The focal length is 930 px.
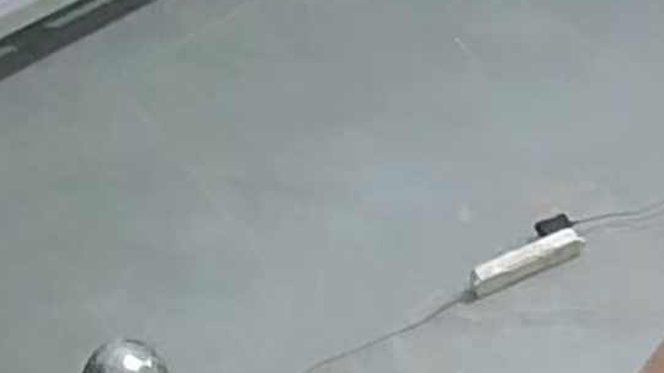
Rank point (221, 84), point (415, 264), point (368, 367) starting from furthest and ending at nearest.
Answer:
point (221, 84), point (415, 264), point (368, 367)

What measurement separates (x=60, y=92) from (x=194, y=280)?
0.497m

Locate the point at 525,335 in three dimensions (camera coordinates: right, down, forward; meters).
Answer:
(0.306, 0.236, 1.474)

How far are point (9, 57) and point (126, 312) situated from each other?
2.587 ft

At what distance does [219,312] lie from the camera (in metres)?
1.527

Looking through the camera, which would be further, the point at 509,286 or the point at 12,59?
the point at 12,59

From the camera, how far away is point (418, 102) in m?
1.810

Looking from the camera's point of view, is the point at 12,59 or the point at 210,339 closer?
the point at 210,339

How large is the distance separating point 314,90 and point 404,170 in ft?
0.846

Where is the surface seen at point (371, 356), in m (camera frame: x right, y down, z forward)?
(0.062, 0.266, 1.460)

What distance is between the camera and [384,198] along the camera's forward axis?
5.502 ft

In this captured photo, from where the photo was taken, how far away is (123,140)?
1.744 m

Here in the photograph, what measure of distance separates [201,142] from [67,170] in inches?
9.93

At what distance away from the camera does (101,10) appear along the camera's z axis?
2.175m

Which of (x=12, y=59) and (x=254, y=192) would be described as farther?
(x=12, y=59)

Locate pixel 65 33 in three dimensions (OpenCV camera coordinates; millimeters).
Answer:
(-580, -333, 2016)

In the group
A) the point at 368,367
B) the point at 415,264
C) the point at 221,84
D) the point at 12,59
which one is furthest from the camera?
the point at 12,59

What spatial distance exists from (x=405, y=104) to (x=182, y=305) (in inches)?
23.60

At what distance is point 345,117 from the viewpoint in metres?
1.784

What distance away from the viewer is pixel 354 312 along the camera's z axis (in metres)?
1.579

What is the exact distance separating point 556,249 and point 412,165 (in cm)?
32.9

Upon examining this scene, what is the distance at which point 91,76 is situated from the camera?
180.2cm

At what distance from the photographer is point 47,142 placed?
1740mm
